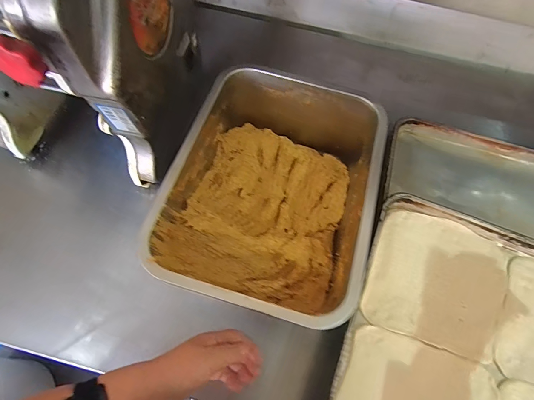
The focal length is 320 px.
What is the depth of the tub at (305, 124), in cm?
47.7
